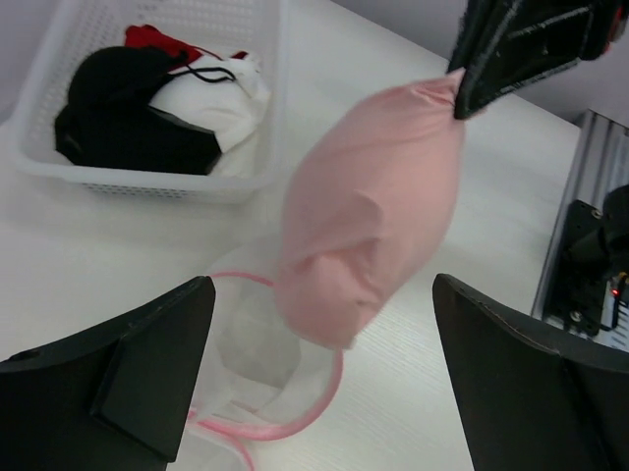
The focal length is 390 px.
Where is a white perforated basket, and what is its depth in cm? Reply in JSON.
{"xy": [85, 26], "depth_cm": 47.5}
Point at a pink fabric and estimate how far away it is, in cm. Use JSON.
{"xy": [371, 195], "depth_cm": 16.3}
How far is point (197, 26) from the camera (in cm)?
57.2
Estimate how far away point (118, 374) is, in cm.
8.3
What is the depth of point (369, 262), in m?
0.17
